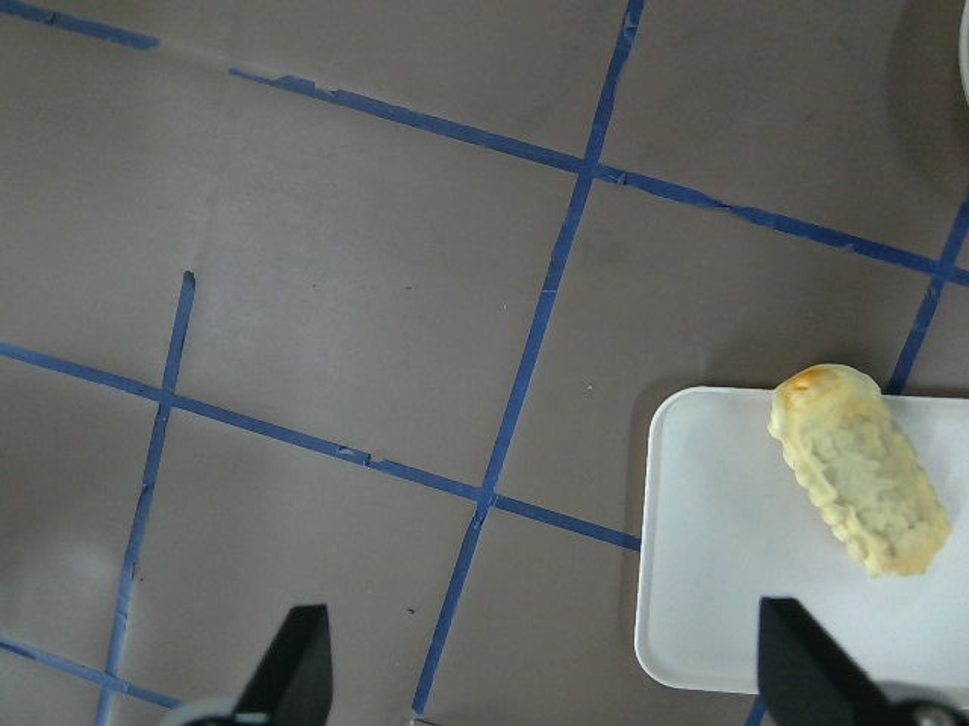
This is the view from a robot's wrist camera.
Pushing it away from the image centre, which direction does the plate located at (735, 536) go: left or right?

Right.

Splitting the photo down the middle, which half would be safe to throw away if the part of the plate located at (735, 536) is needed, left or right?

Left.

